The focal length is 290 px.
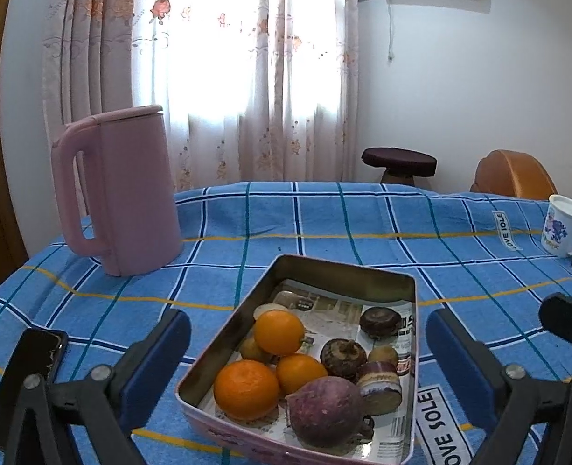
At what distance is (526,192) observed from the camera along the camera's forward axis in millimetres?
998

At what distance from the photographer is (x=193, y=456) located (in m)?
0.145

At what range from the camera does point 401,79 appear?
2.140 metres

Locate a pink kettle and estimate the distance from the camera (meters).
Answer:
(122, 191), 0.309 meters

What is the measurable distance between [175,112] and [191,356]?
1.013 metres

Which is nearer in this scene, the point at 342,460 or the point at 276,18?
the point at 342,460

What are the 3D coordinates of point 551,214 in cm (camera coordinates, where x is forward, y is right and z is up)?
(35.8, 49.1, 3.3)

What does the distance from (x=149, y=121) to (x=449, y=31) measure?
2.657 meters

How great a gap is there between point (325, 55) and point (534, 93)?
1860 millimetres

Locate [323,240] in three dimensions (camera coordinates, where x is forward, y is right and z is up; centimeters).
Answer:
(42.2, 5.5, -1.2)

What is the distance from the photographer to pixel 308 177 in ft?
6.374

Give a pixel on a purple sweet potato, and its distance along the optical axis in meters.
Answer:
[326,411], 0.142 meters

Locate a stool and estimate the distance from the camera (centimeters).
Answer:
(398, 163), 195.3 centimeters

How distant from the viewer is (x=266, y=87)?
1291mm

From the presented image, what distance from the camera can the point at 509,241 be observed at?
412 mm

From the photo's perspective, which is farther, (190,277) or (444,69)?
(444,69)

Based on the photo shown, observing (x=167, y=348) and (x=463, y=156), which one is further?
(x=463, y=156)

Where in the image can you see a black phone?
[19,363]

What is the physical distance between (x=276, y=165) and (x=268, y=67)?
0.559 metres

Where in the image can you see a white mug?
[563,231]

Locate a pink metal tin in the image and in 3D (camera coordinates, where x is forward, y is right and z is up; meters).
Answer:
[246, 308], at (0.244, -0.036, -0.066)

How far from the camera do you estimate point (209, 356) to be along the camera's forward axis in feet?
0.625

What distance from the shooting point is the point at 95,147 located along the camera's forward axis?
27.1cm
